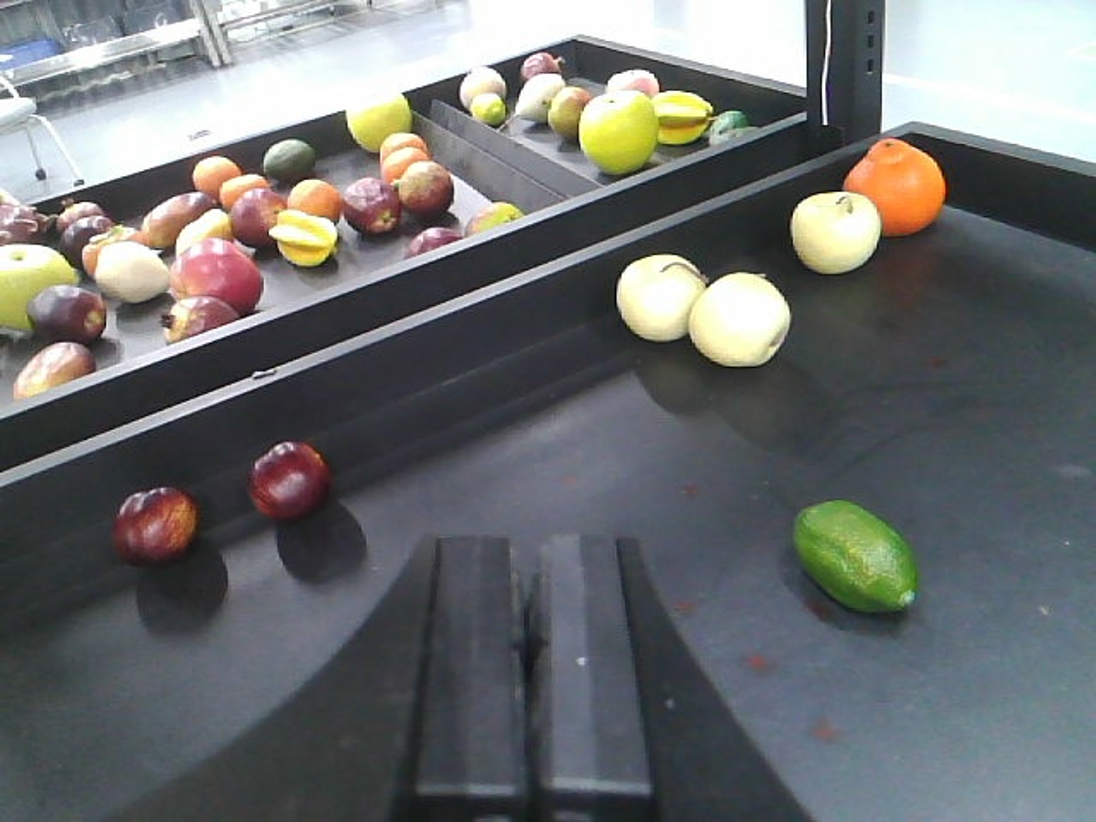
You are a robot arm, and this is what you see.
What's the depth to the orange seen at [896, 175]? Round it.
85cm
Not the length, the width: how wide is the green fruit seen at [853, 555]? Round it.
5cm
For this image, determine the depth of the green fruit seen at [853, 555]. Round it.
50cm
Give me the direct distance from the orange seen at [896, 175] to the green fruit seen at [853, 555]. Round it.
50cm
